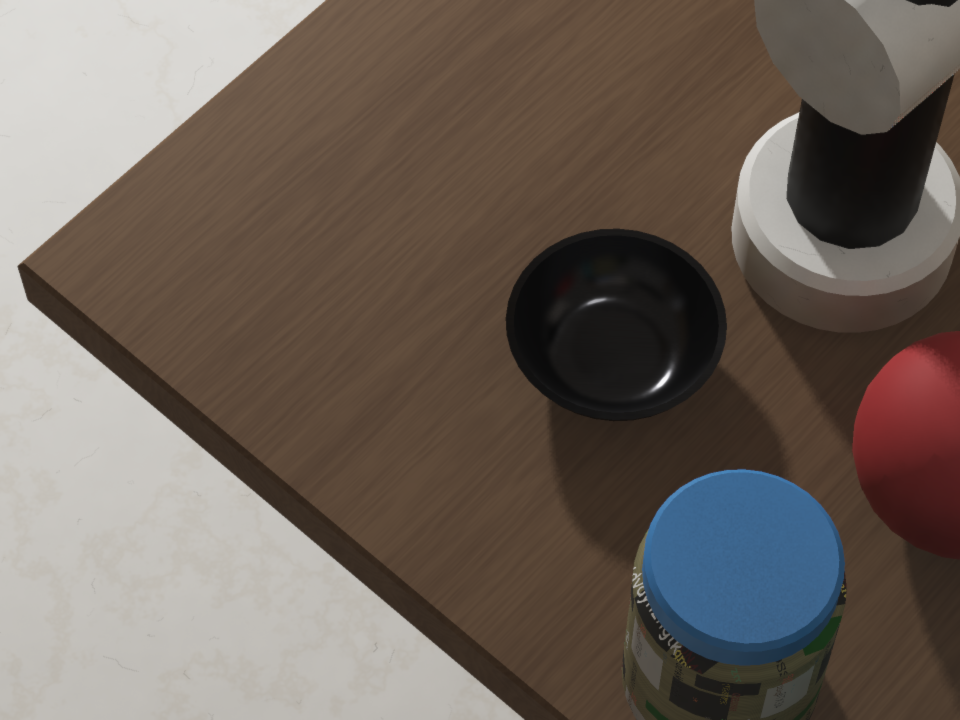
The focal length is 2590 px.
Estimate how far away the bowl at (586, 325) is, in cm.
95.4
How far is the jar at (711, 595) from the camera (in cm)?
83.1
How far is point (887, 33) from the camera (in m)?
0.821
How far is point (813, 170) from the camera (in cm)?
92.6
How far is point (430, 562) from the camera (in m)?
0.930
